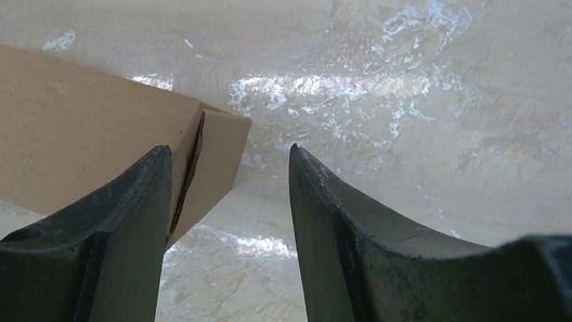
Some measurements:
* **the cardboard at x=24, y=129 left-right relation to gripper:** Left
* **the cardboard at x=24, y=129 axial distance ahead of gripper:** 2.0 cm
